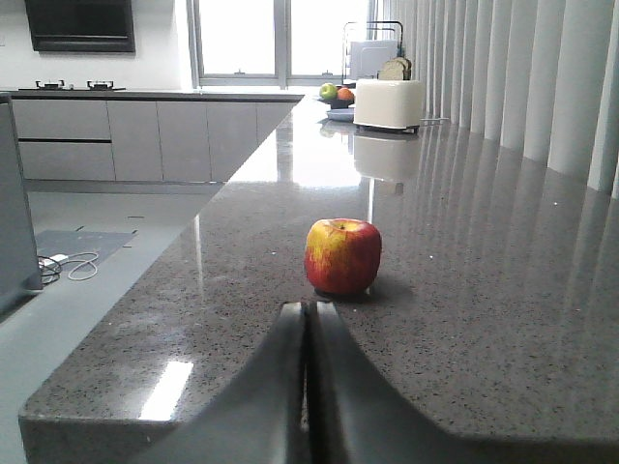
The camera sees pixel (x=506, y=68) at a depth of 135.0 centimetres.
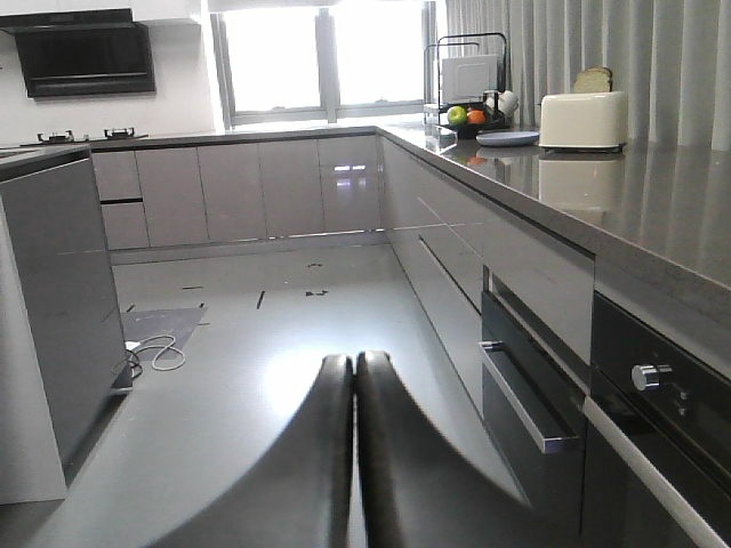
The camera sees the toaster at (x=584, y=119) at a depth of 154.7 centimetres.
